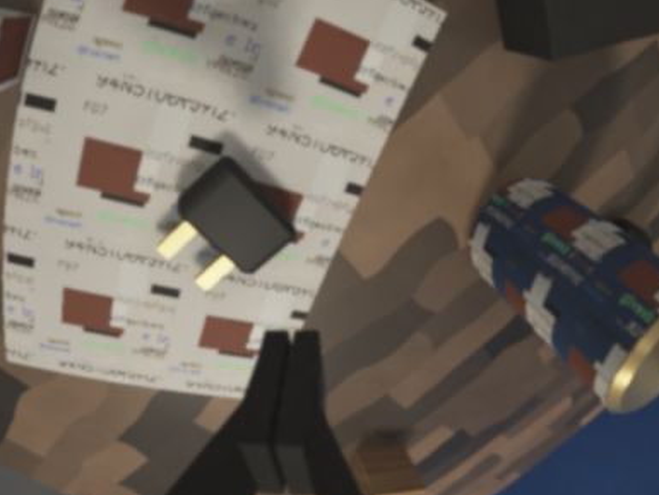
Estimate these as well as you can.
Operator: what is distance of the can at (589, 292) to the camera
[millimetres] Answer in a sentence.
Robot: In camera coordinates, the can at (589, 292) has a depth of 154 millimeters.
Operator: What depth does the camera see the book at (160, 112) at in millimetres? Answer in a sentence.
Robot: The camera sees the book at (160, 112) at a depth of 153 millimeters.
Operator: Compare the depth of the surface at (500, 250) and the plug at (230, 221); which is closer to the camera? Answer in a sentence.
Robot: In this photo, of the surface at (500, 250) and the plug at (230, 221), the one closer to the camera is the plug at (230, 221).
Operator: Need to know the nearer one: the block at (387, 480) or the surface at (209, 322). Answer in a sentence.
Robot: Between the surface at (209, 322) and the block at (387, 480), the nearer to the camera turns out to be the surface at (209, 322).
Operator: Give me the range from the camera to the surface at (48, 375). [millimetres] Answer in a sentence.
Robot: From the viewpoint of this photo, the surface at (48, 375) is 204 millimeters away.
